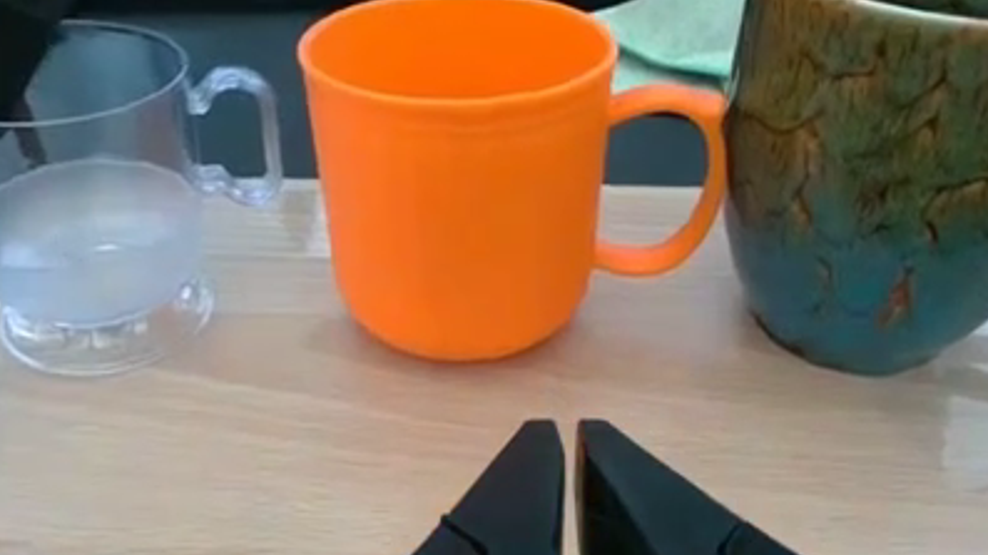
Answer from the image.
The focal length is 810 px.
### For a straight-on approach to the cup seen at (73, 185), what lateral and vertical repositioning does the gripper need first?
Left by 0.127 meters, up by 0.015 meters

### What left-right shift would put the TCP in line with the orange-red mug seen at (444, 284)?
Left by 0.025 meters

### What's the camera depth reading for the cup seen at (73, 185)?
0.220 meters

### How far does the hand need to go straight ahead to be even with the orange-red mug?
0.112 meters

